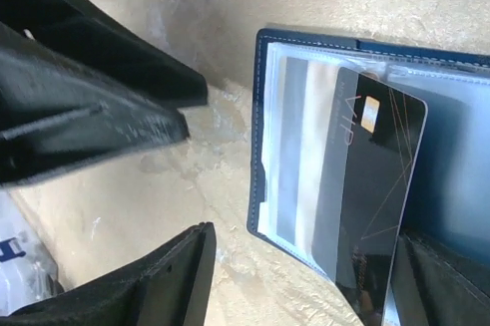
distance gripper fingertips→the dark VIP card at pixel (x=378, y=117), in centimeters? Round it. 5 centimeters in a straight line.
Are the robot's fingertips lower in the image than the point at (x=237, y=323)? No.
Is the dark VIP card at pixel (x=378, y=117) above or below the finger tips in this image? In the image, the dark VIP card at pixel (x=378, y=117) is above the finger tips.
